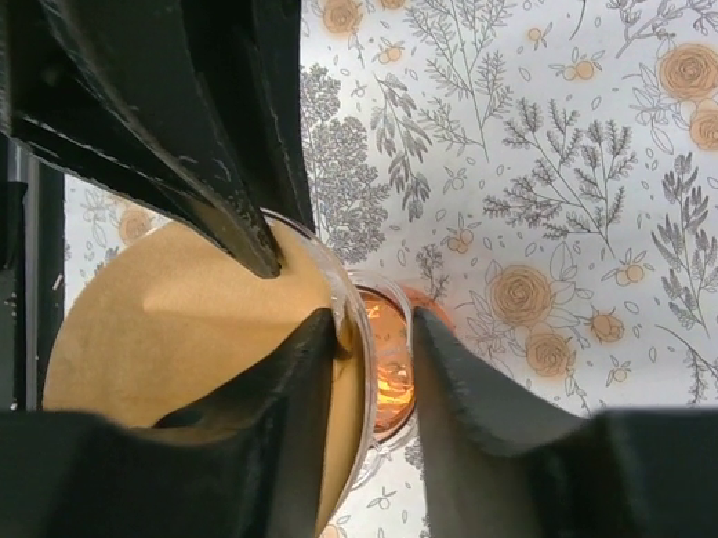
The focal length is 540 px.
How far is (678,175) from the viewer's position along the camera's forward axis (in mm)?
333

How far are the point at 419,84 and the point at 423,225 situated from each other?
10.1 cm

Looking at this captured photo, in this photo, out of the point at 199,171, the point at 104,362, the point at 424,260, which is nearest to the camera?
the point at 199,171

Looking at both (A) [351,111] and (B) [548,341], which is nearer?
(B) [548,341]

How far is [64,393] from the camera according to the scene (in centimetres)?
17.4

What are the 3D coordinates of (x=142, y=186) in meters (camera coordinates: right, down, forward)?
(-0.060, -0.023, 0.152)

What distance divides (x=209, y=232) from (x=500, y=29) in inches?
11.70

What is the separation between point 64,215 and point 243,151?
0.35 metres

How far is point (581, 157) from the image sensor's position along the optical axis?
1.137ft

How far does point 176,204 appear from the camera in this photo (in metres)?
0.16

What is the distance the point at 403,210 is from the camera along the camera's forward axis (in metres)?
0.37

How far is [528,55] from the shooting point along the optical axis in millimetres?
361

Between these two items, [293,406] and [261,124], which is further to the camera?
[261,124]

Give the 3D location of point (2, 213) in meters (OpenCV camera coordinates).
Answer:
(-0.281, -0.044, 0.430)

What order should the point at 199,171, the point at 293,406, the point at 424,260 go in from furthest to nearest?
the point at 424,260, the point at 199,171, the point at 293,406

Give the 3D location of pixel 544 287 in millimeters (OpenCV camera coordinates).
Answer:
(119, 12, 343)

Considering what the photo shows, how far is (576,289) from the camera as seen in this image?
1.112 ft

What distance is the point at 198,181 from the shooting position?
0.12 metres

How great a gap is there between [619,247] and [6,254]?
45.2cm

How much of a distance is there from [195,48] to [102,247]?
332 mm

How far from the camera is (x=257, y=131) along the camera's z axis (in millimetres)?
138

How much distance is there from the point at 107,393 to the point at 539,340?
0.26 meters

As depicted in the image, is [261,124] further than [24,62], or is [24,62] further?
[261,124]
